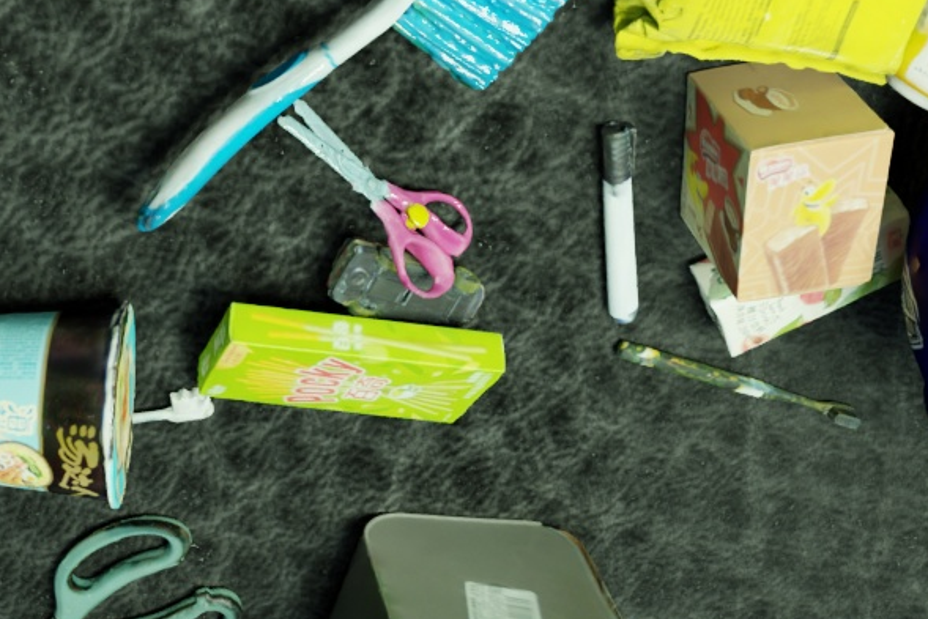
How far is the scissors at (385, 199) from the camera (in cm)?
76.1
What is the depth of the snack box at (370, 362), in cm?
81.1
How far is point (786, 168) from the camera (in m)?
0.739
